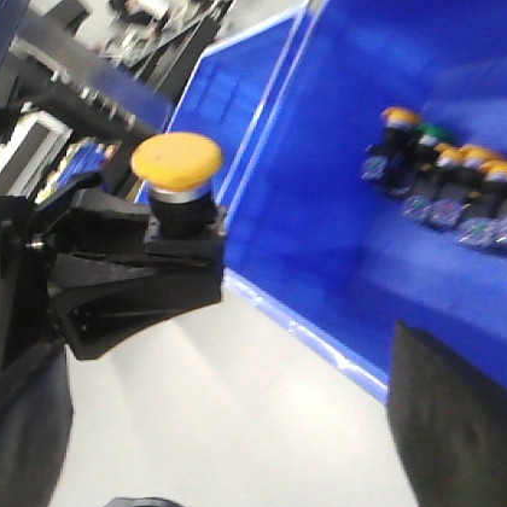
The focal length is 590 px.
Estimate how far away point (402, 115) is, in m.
0.586
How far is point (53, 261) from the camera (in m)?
0.271
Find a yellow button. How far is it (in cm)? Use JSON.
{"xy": [176, 161], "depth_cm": 24.7}
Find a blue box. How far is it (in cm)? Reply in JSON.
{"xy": [475, 34], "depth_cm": 55.4}
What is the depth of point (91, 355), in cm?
27.6
